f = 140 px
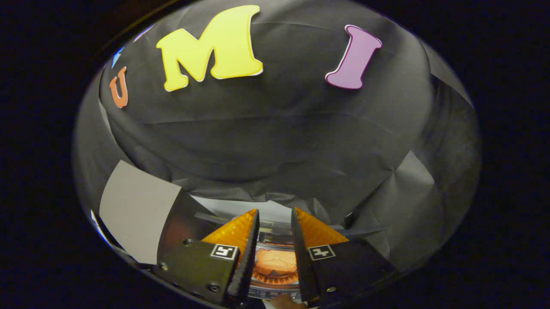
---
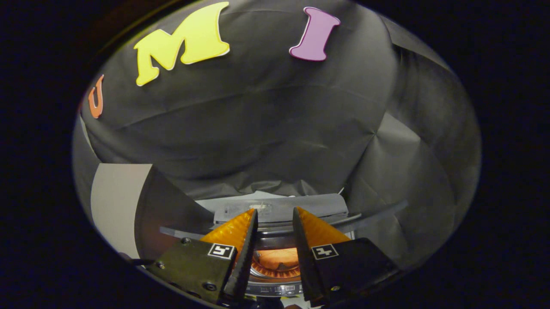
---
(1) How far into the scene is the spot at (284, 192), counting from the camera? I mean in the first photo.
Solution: 1019 millimeters.
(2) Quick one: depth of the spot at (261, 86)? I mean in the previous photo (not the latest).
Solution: 335 millimeters.
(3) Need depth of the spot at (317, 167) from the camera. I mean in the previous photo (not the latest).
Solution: 703 millimeters.
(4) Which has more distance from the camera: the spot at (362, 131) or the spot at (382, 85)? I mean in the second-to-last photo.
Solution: The spot at (362, 131).
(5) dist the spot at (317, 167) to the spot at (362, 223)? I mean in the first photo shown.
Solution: 464 millimeters.
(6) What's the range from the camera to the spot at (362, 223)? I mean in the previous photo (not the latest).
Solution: 568 millimeters.
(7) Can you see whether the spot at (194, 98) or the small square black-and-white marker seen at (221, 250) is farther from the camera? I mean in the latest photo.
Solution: The spot at (194, 98).
